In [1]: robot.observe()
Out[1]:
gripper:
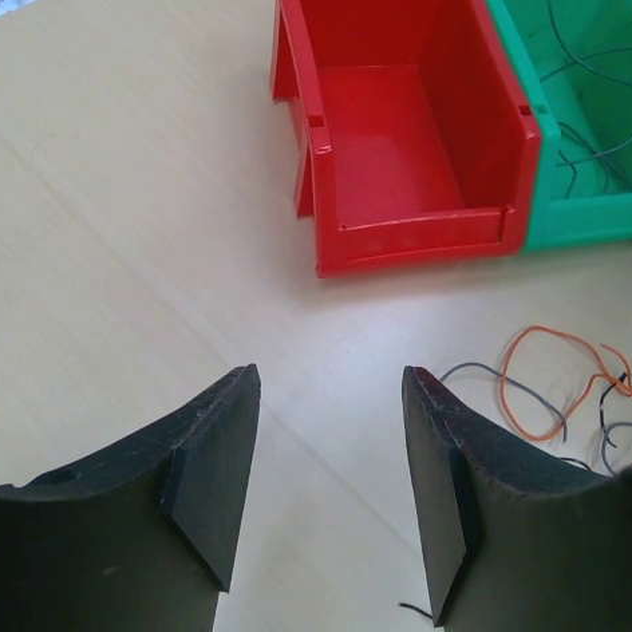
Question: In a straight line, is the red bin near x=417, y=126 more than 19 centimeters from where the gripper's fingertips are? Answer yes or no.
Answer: Yes.

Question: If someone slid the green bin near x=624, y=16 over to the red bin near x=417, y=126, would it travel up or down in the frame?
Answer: down

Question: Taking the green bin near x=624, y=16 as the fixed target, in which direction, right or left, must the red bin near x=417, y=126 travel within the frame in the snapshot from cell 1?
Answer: right

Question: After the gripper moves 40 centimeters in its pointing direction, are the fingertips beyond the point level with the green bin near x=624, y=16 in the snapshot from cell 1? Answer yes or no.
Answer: Yes.

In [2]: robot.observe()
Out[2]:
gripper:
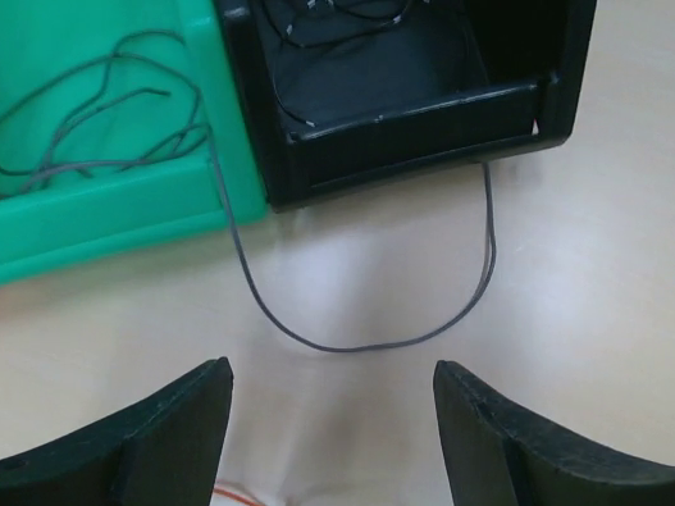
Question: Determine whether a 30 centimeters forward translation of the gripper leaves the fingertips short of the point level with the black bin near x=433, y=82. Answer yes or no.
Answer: No.

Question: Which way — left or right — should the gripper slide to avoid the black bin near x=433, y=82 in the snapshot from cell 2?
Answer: left

